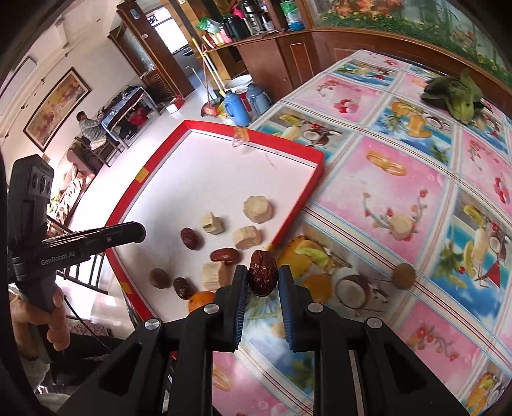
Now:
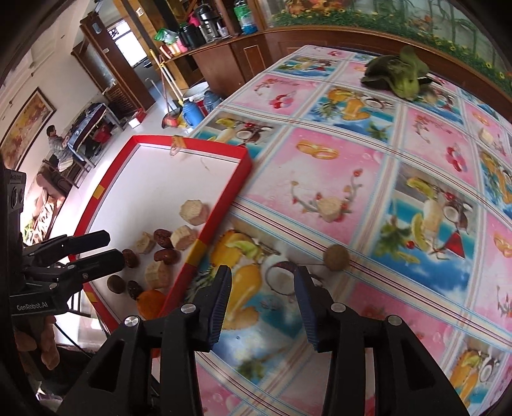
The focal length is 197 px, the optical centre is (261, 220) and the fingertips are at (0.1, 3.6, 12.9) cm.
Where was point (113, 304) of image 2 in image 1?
[151, 298]
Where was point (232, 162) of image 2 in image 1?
[303, 164]
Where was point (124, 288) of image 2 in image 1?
[168, 284]
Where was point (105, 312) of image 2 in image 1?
[141, 305]
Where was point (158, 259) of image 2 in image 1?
[217, 259]
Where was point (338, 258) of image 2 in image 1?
[406, 277]
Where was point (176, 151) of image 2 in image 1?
[239, 143]
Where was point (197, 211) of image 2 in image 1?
[263, 208]
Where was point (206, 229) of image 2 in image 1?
[279, 233]
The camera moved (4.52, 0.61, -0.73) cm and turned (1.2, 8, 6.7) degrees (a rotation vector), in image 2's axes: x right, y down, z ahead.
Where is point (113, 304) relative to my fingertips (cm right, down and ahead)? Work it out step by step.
In image 1: (151, 298)
Lens distortion: too large to triangulate
Depth by eye ≈ 18.9 cm
Right of the camera ≈ -19.6 cm
Down from the camera ≈ 11.1 cm
Offset = (right, down, depth) - fingertips = (-19.6, 11.1, 18.9) - (0.1, 3.6, 12.9) = (-19.7, 7.5, 6.0) cm
Between the fingers? no
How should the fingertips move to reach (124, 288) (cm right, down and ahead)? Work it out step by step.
In image 1: (168, 284)
Lens distortion: too large to triangulate
Depth by eye ≈ 19.0 cm
Right of the camera ≈ -17.0 cm
Down from the camera ≈ 8.5 cm
Offset = (right, down, depth) - fingertips = (-17.0, 8.5, 19.0) - (0.1, 3.6, 12.9) = (-17.1, 4.9, 6.1) cm
Between the fingers? no
